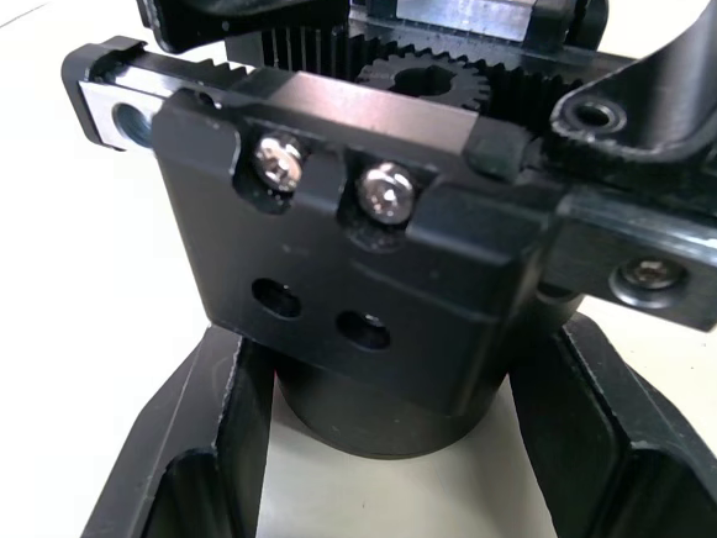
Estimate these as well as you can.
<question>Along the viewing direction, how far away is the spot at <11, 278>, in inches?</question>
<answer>It's roughly 4.4 inches from the lens.</answer>
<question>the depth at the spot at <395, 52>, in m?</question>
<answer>That's 0.067 meters.</answer>
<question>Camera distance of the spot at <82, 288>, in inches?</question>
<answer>I'd estimate 4.4 inches.</answer>
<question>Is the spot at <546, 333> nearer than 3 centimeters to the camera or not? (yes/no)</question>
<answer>no</answer>
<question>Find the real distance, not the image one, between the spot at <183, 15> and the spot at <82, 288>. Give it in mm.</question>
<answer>It comes to 77 millimeters.</answer>
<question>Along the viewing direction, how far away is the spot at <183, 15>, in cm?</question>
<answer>The spot at <183, 15> sits about 5.8 centimeters away.</answer>
